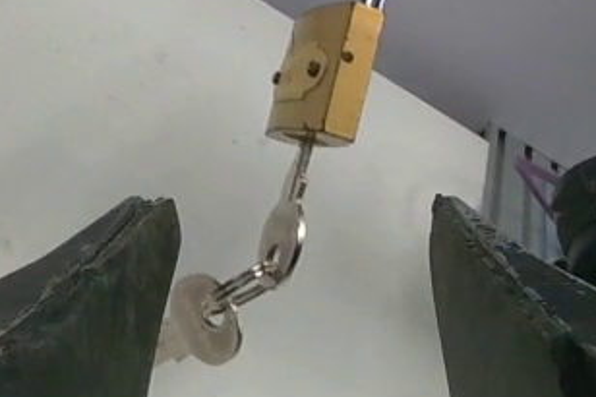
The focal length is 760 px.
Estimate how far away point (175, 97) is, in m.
0.506
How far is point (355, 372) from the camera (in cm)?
39.1
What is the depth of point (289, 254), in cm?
14.5
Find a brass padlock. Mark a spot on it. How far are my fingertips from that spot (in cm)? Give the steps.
Where the fingertips would meet: at (295, 216), depth: about 14.9 cm
Brass padlock: at (322, 82), depth: about 14.5 cm
Ahead = object depth - fingertip depth = 14.5 - 14.9 = -0.4 cm
Right of the fingertips: about 0.5 cm
Down from the fingertips: about -2.6 cm
Distance = sqrt(ahead^2 + right^2 + down^2) = sqrt((-0.4)^2 + 0.5^2 + (-2.6)^2) = 2.7 cm
